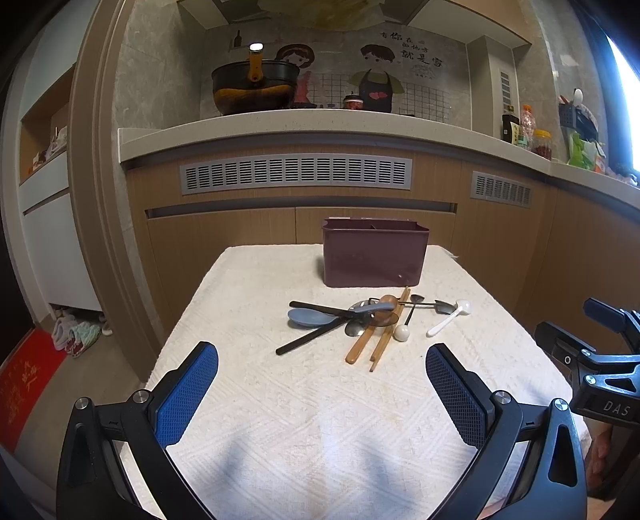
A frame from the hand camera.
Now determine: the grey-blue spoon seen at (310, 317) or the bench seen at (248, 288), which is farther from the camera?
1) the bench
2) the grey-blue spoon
1
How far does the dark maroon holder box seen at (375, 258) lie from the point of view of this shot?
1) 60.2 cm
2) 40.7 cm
2
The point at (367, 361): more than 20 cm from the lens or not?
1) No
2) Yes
2
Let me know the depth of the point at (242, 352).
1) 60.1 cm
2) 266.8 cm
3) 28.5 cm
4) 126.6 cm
3
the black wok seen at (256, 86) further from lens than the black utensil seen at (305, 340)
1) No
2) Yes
2
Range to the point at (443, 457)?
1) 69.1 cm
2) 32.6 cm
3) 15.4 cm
3
